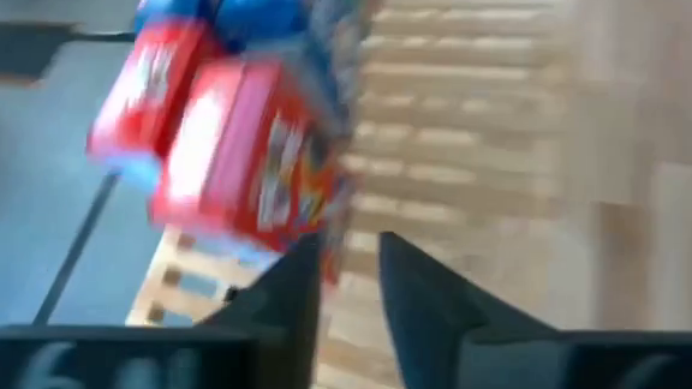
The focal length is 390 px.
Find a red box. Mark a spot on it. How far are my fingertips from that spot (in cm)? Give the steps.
Where the fingertips would meet: at (355, 251), depth ≈ 11.0 cm
Red box: at (137, 124), depth ≈ 16.7 cm
Forward = object depth - fingertip depth = 16.7 - 11.0 = 5.7 cm
Right of the fingertips ≈ -8.9 cm
Down from the fingertips ≈ -4.5 cm
Distance = sqrt(forward^2 + right^2 + down^2) = sqrt(5.7^2 + (-8.9)^2 + (-4.5)^2) = 11.5 cm
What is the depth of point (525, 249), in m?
0.214
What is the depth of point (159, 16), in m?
0.192
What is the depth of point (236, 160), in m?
0.144
